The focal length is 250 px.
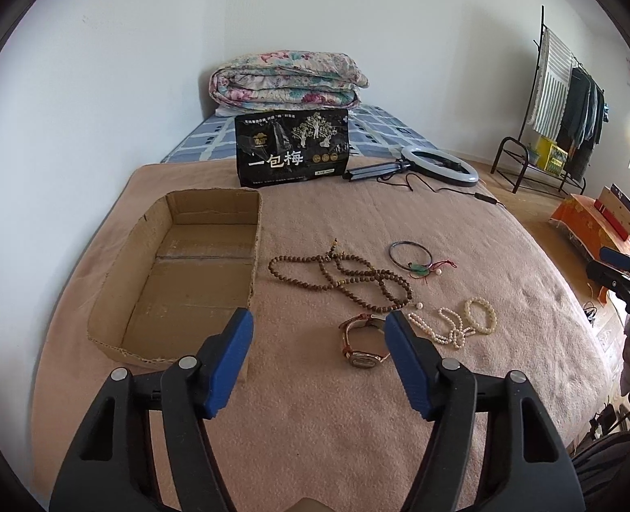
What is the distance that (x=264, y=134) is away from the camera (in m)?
0.426

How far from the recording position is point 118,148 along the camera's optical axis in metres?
0.404

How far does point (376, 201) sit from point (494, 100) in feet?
6.704

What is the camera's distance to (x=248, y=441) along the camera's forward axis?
176mm

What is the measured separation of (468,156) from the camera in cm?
176.7

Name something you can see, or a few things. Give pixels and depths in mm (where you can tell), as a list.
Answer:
- pink blanket (316,420): 196 mm
- brown bead strand (344,278)
- pearl strand (457,334)
- open cardboard box (186,278): 297 mm
- thin bangle (411,253)
- cream bead bracelet (481,316)

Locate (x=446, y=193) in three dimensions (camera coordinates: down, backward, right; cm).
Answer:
(-15.1, -53.6, 31.9)

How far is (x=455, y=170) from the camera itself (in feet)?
2.166

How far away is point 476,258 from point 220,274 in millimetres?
408

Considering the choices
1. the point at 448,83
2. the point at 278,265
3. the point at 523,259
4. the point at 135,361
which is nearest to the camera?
the point at 135,361

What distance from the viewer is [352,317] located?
0.923ft

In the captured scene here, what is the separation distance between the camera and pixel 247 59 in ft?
2.690

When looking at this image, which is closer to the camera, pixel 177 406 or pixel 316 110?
pixel 177 406

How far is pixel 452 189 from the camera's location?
55.6cm

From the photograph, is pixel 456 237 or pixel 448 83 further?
pixel 448 83

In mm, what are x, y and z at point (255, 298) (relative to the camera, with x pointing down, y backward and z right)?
(51, -292, -72)

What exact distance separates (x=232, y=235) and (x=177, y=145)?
0.645 m

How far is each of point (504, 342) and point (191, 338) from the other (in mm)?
391
